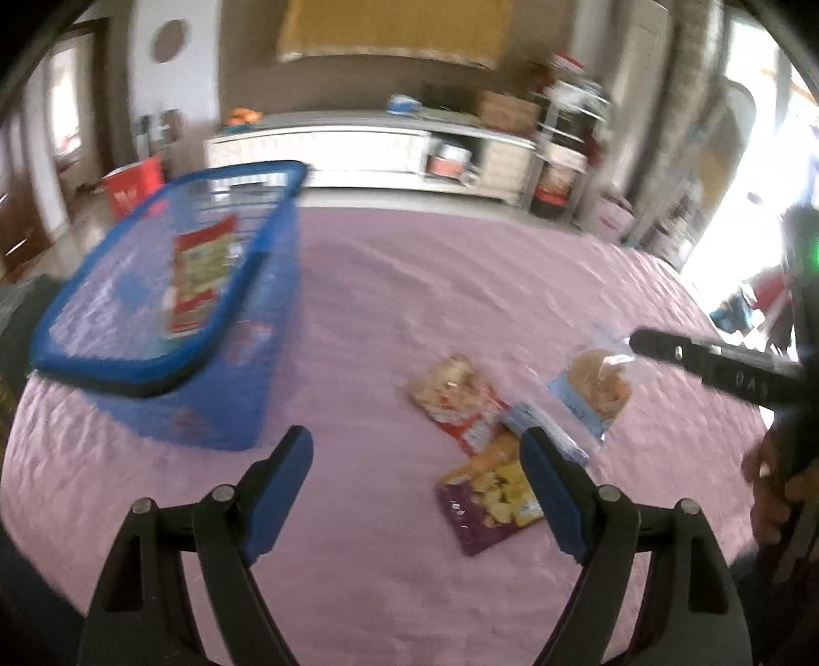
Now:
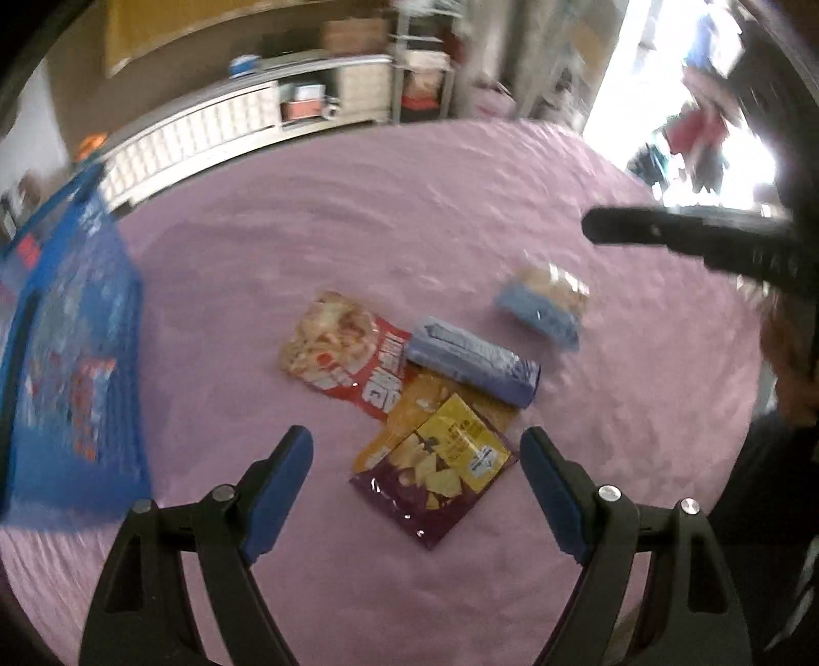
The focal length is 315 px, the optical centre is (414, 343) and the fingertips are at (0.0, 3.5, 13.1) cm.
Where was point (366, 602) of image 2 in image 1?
[403, 583]
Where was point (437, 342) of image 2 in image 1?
[528, 417]
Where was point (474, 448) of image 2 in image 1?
[527, 496]
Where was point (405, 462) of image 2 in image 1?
[480, 487]
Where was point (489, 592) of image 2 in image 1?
[496, 606]
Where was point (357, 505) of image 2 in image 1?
[430, 508]
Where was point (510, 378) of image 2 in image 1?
[568, 458]
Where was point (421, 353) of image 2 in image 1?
[514, 421]
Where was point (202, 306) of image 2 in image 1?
[350, 320]
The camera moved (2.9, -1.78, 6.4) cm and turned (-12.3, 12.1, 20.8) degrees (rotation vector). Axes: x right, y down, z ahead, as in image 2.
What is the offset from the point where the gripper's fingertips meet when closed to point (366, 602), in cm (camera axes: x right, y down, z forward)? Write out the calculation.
Match in image 1: (403, 583)
Lens distortion: too large to triangulate
Depth by eye ≈ 11.2 cm
Right of the camera ≈ -2.3 cm
Down from the camera ≈ 12.5 cm
Offset = (right, down, depth) - fingertips = (-2.3, 12.5, 11.2) - (0.0, 3.5, 13.1) = (-2.3, 9.0, -1.9) cm
Would closing now pinch that exact spot? no
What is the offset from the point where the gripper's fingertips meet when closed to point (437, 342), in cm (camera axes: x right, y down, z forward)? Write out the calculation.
Match in image 1: (528, 417)
Lens distortion: too large to triangulate
Depth by eye ≈ 16.9 cm
Right of the camera = (x - centre x) × depth / focal length = (437 - 414) × 16.9 / 315 = 1.2 cm
Down from the camera = (y - centre y) × depth / focal length = (342 - 343) × 16.9 / 315 = -0.1 cm
Offset = (right, down, depth) - fingertips = (1.2, -0.1, 16.9) - (0.0, 3.5, 13.1) = (1.2, -3.6, 3.8) cm
Would closing now pinch that exact spot? no
